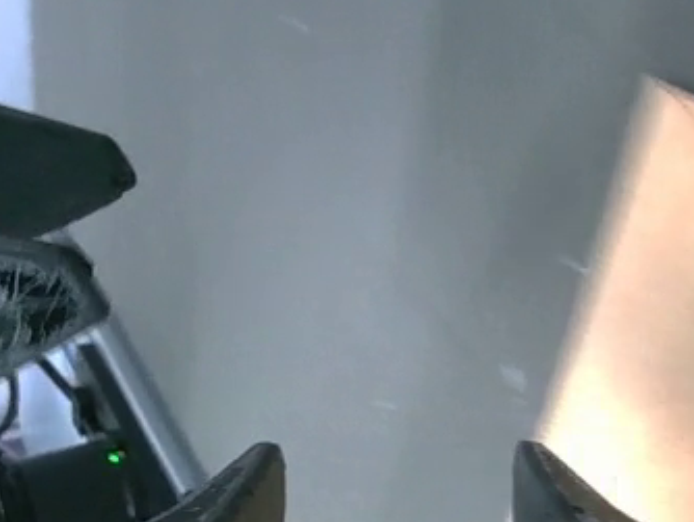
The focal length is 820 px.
Relative to the jaws, the side-to-side position of the small green light at pixel 117,454 is 16.6 cm to the left.
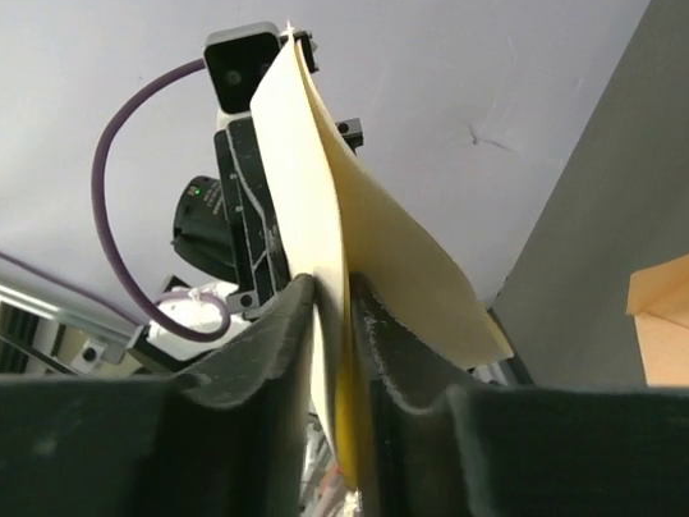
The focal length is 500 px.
Relative to the jaws, the side-to-side position of the letter at pixel 320,184 is 0.3 cm to the left.
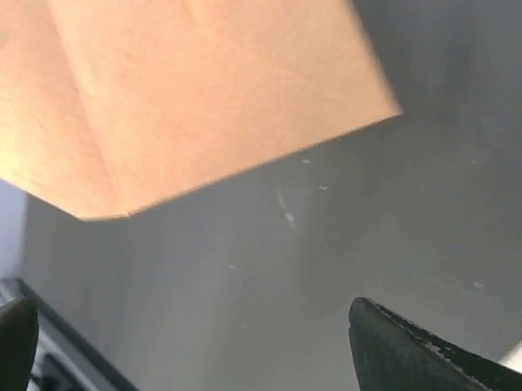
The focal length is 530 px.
Relative to the jaws, the side-to-side position of the envelope at pixel 153,46 is 1.6 cm to the left.
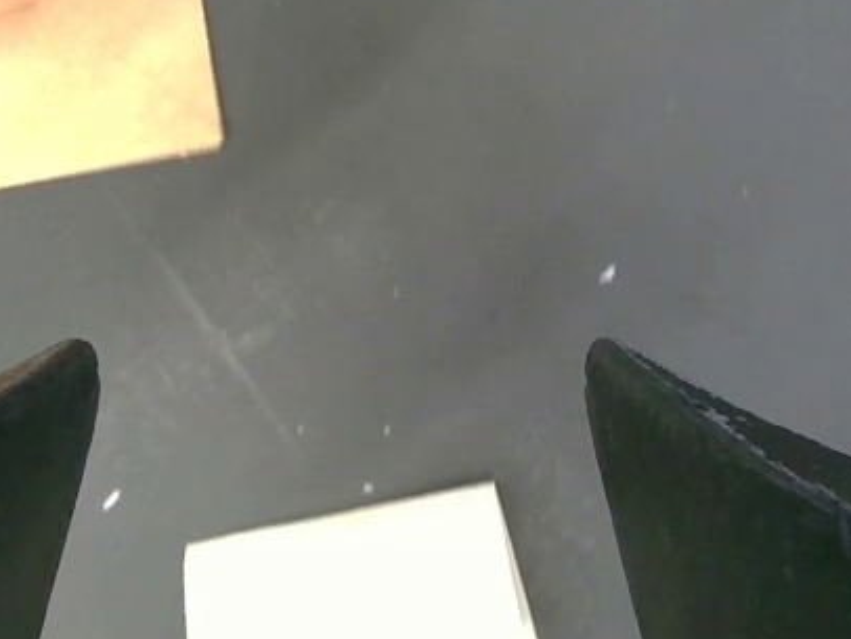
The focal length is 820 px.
Relative to the jaws, the side-to-side position of the envelope at pixel 5,53 is 12.3 cm to the left.
